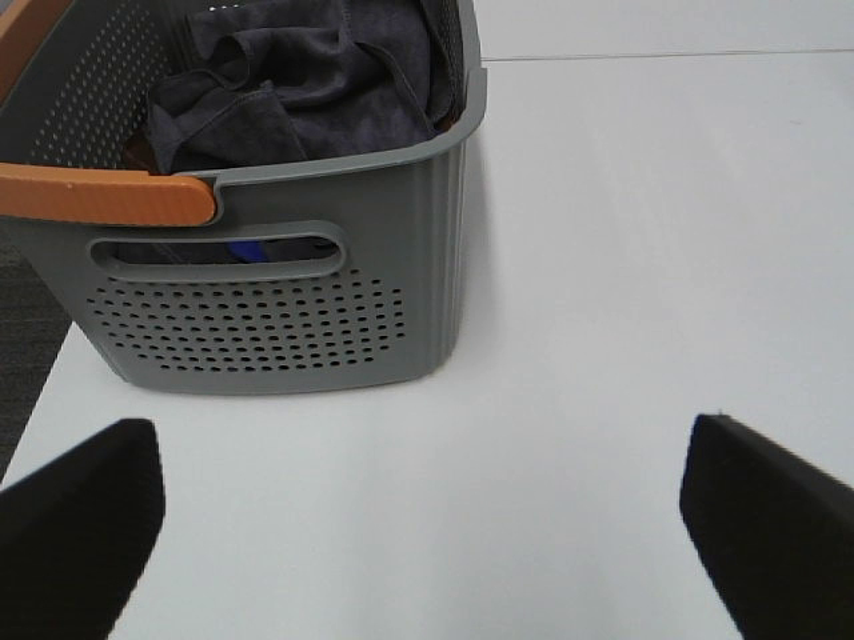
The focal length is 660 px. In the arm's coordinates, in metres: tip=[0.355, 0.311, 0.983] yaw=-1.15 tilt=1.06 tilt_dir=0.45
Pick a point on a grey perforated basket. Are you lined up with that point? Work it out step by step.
Grey perforated basket: pixel (282, 327)
Going straight down, the gripper lands: below the image
Error right in the image ≈ -0.083 m
Error up in the image ≈ 0.164 m
Image right, in the arm's axes = (cos(yaw), sin(yaw)) = (cos(-1.15), sin(-1.15)) = (0.408, -0.913)
Image up, in the arm's axes = (-sin(yaw), cos(yaw)) = (0.913, 0.408)
Move = error right × image right + error up × image up = -0.083 × (0.408, -0.913) + 0.164 × (0.913, 0.408) = (0.116, 0.143) m
Goal = tip + move = (0.355, 0.311) + (0.116, 0.143) = (0.471, 0.454) m
Distance to move = √(0.116² + 0.143²) = 0.184 m
Lined up (within 0.02 m)? 0.184 ≥ 0.02, so no
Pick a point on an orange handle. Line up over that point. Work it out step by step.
Orange handle: pixel (108, 199)
Going straight down, the gripper lands: below the image
Error right in the image ≈ -0.135 m
Error up in the image ≈ 0.154 m
Image right, in the arm's axes = (cos(yaw), sin(yaw)) = (cos(-1.15), sin(-1.15)) = (0.408, -0.913)
Image up, in the arm's axes = (-sin(yaw), cos(yaw)) = (0.913, 0.408)
Move = error right × image right + error up × image up = -0.135 × (0.408, -0.913) + 0.154 × (0.913, 0.408) = (0.086, 0.186) m
Goal = tip + move = (0.355, 0.311) + (0.086, 0.186) = (0.441, 0.497) m
Distance to move = √(0.086² + 0.186²) = 0.205 m
Lined up to begin with (within 0.02 m)? 0.205 ≥ 0.02, so no
